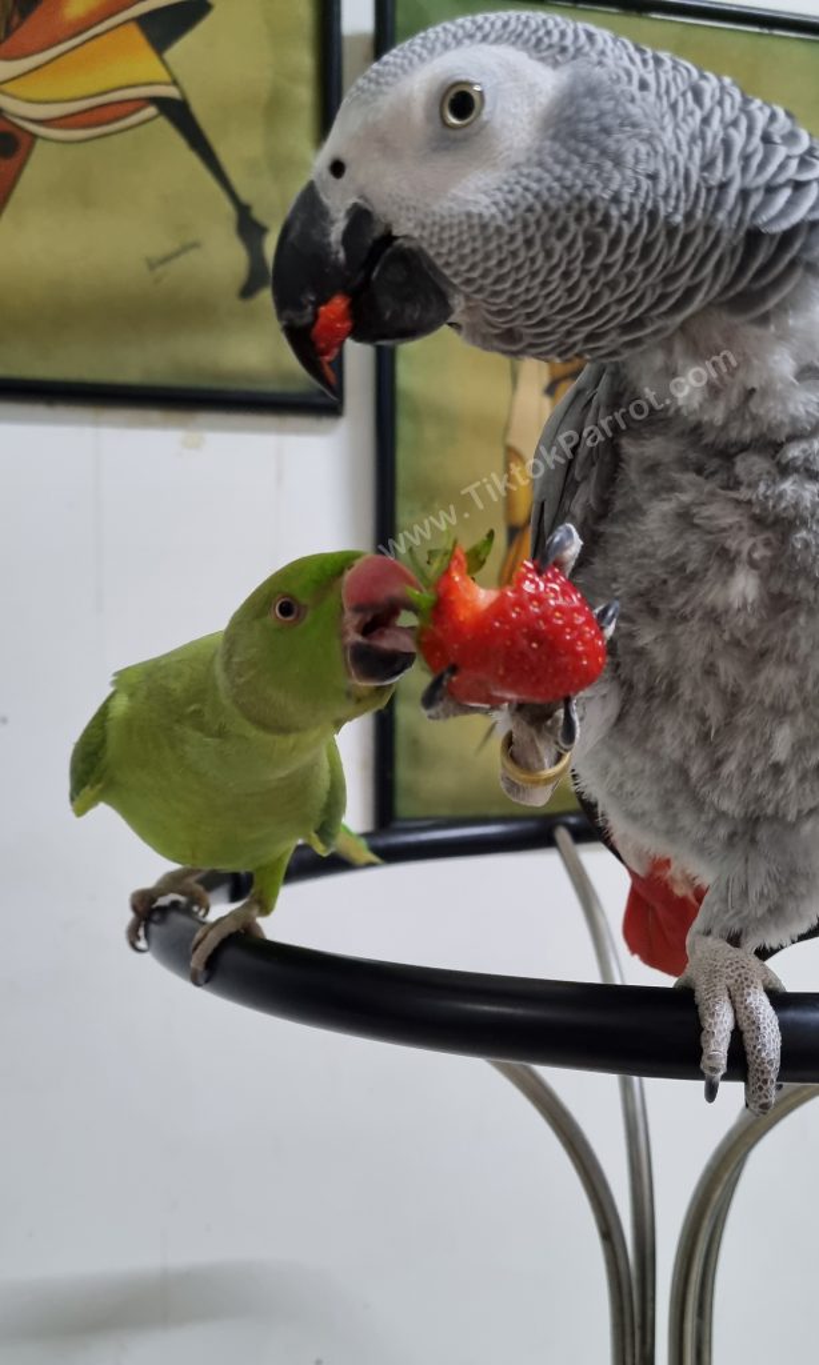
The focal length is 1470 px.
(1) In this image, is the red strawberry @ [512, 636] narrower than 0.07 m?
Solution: Yes.
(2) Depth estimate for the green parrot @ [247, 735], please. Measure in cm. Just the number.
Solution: 37
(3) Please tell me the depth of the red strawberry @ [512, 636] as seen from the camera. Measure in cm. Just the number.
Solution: 28
